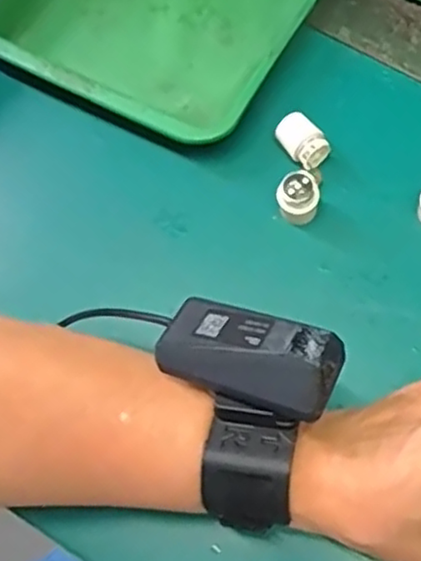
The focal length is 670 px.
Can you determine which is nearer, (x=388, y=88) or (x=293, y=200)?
(x=293, y=200)

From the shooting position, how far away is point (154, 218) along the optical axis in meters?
0.369

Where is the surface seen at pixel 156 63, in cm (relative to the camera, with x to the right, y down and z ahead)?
(-3.0, -12.8, 39.6)

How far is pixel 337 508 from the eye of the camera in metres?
0.255

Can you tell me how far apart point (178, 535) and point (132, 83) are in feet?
0.804

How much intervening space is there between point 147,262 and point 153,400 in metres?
0.107

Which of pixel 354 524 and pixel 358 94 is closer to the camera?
pixel 354 524

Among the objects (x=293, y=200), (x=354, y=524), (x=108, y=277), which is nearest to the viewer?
(x=354, y=524)

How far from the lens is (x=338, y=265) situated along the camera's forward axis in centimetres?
34.4

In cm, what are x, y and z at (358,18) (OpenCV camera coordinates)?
(9.1, -16.2, 39.3)

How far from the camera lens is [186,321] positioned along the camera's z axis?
27.0 cm

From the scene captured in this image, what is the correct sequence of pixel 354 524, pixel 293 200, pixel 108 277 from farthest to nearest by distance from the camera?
pixel 108 277
pixel 293 200
pixel 354 524

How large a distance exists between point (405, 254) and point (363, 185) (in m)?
0.046

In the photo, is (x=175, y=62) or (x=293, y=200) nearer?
(x=293, y=200)

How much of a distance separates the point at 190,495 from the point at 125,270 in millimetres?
137

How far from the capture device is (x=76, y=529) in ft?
1.021

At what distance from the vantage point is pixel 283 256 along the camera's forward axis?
35.3 cm

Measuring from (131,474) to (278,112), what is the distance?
20.5 centimetres

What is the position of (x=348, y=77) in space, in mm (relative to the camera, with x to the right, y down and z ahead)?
(82, -121, 380)

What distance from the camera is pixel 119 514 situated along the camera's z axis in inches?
12.26

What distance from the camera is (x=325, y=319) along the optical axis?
13.25 inches

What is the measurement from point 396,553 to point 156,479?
3.80 inches

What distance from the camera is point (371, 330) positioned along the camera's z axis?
0.329 metres
